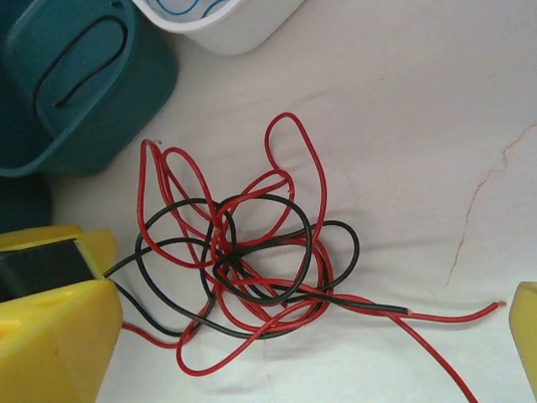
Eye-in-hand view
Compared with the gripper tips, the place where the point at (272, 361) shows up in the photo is lower.
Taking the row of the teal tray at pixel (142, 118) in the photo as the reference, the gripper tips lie below it.
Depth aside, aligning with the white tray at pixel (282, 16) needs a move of 24 mm left and 37 mm up.
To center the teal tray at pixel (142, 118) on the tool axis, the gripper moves 138 mm left and 38 mm down.
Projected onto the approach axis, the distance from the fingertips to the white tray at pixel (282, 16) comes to 240 mm.
